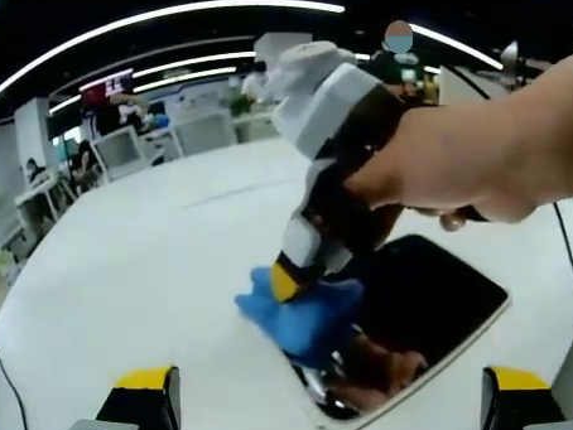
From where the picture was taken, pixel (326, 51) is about 138 millimeters away.
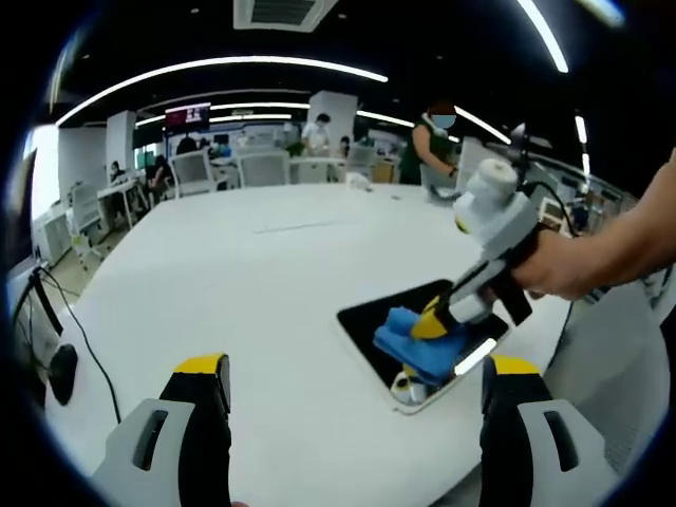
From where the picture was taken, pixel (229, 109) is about 3953 millimeters away.
